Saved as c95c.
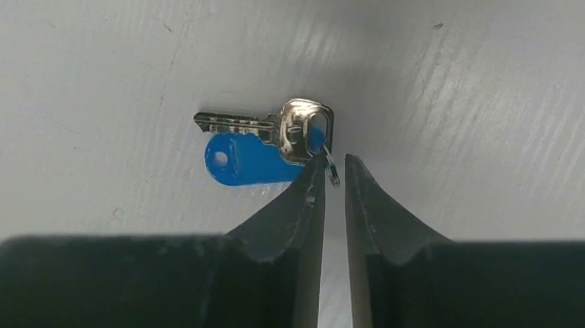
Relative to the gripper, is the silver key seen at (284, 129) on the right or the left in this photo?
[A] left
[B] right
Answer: A
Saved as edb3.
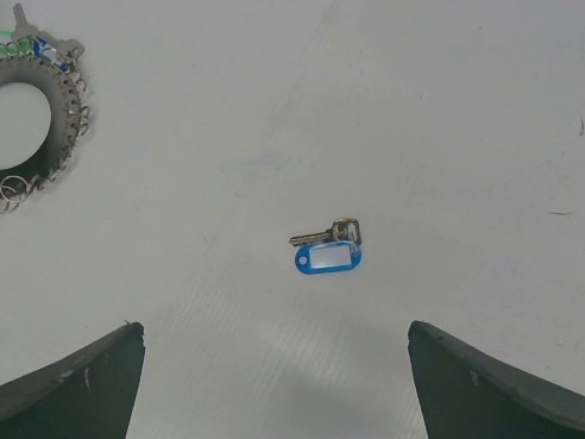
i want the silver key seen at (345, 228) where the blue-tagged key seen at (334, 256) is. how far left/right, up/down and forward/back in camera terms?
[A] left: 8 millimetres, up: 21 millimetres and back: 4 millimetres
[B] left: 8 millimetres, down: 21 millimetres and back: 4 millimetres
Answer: B
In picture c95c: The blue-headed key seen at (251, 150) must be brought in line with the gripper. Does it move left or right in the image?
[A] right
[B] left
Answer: A
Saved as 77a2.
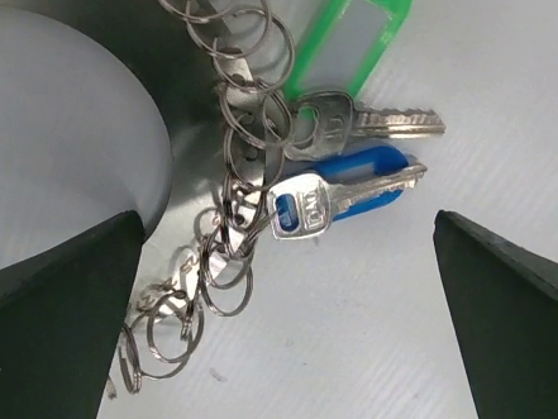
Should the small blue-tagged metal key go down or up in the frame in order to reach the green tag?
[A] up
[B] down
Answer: A
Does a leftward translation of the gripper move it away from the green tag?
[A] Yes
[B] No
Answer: A
